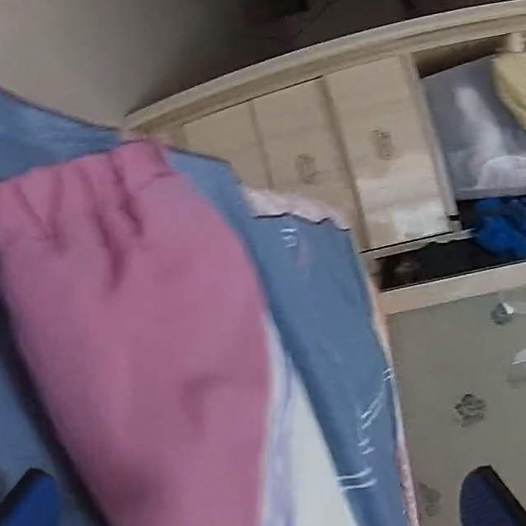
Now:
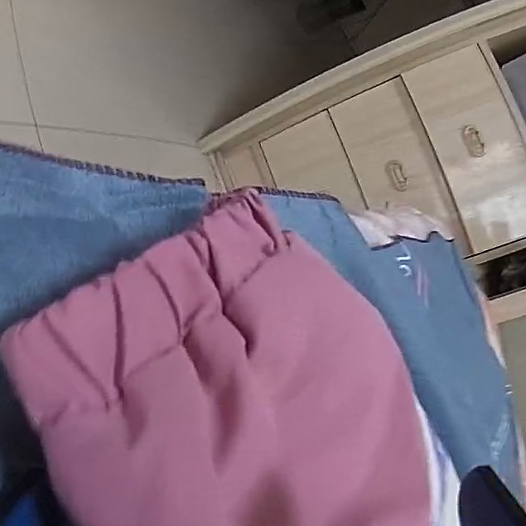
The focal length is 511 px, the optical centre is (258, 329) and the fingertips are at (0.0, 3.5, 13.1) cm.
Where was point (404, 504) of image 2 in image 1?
[242, 382]
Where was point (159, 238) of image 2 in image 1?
[87, 154]
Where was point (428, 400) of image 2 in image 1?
[291, 341]
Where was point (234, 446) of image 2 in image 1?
[119, 288]
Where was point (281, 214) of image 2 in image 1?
[178, 162]
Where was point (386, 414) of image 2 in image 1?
[237, 317]
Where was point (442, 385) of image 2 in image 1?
[306, 335]
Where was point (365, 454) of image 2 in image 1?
[216, 338]
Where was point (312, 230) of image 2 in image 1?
[201, 178]
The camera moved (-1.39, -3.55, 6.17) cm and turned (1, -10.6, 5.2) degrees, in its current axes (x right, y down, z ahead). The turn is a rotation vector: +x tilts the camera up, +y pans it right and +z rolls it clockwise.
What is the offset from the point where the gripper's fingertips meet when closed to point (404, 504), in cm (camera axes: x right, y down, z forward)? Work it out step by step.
Same point in image 1: (242, 382)
Lens distortion: too large to triangulate
Depth by eye ≈ 14.5 cm
Right of the camera ≈ 4.5 cm
Down from the camera ≈ 5.3 cm
Offset = (right, down, depth) − fingertips = (4.5, 5.3, 14.5) − (0.0, 3.5, 13.1) = (4.5, 1.8, 1.4) cm
Between the fingers? no
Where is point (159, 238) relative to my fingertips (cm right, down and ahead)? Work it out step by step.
Same point in image 1: (87, 154)
Lens distortion: too large to triangulate
Depth by eye ≈ 16.3 cm
Right of the camera = (x − centre x) × depth / focal length = (159 − 258) × 16.3 / 511 = -3.2 cm
Down from the camera = (y − centre y) × depth / focal length = (238 − 329) × 16.3 / 511 = -2.9 cm
Offset = (right, down, depth) − fingertips = (-3.2, -2.9, 16.3) − (0.0, 3.5, 13.1) = (-3.2, -6.4, 3.2) cm
Between the fingers? no
